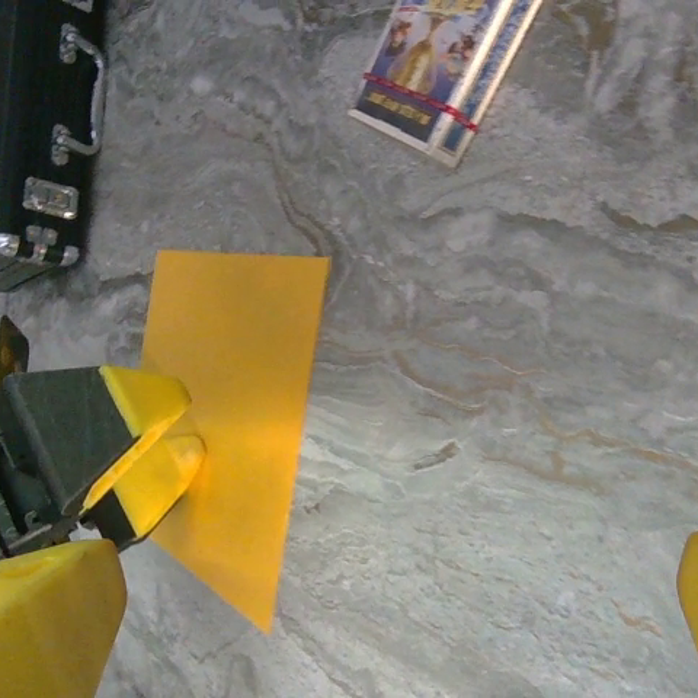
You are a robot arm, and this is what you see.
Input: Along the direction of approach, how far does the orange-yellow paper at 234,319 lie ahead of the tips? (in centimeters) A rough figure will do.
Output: 25 cm
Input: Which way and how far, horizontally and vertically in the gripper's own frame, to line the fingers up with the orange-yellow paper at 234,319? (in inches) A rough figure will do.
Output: 4 in to the left and 2 in down
